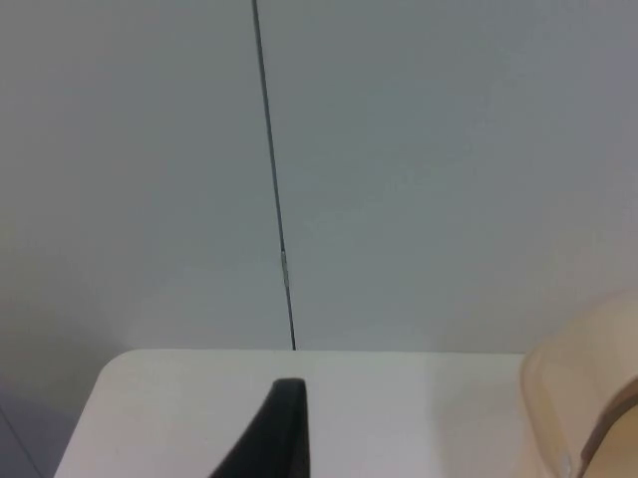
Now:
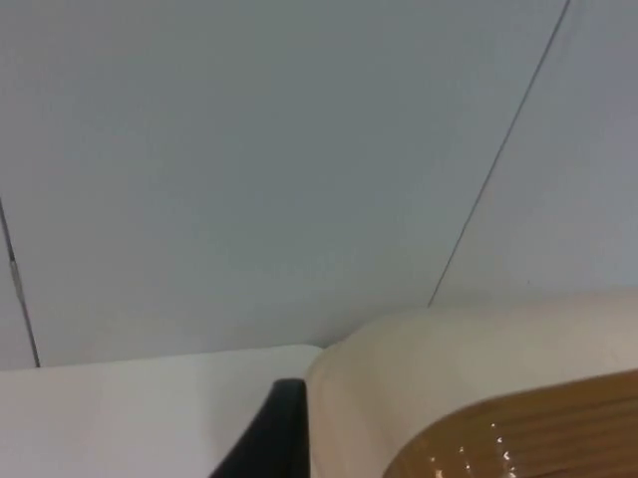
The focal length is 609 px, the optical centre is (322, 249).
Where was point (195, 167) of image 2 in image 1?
[426, 168]
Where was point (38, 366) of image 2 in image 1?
[294, 349]
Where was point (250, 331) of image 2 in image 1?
[473, 333]
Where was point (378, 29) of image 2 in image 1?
[592, 30]
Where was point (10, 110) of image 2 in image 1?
[290, 123]
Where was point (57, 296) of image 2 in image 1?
[312, 284]
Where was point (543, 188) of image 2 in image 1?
out of view
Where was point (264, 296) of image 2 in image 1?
[487, 297]
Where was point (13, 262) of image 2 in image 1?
[283, 252]
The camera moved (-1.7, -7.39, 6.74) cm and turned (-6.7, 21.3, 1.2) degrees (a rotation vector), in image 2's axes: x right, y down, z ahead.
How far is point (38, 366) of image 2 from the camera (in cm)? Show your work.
In image 1: (294, 349)
Lens distortion: small
Without the rotation = (294, 349) rotated by (6.7, -21.3, -1.2) degrees = (55, 285)
Disparity in y = 285 - 366 = -81 px
Pixels from centre = 285 - 249 = 36 px
Depth = (focal length * move down - pixels from centre * move ahead) / disparity = (609 * (-7.39) - 36 * 6.74) / (-81) = (-4500.51 - 242.64) / (-81) = -4743.15 / (-81) = 58.6 cm
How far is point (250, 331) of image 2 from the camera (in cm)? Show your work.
In image 1: (473, 333)
Lens distortion: small
Without the rotation = (473, 333) rotated by (6.7, -21.3, -1.2) degrees = (244, 259)
Disparity in y = 259 - 331 = -72 px
Pixels from centre = 259 - 249 = 10 px
Depth = (focal length * move down - pixels from centre * move ahead) / disparity = (609 * (-7.39) - 10 * 6.74) / (-72) = (-4500.51 - 67.4) / (-72) = -4567.91 / (-72) = 63.4 cm
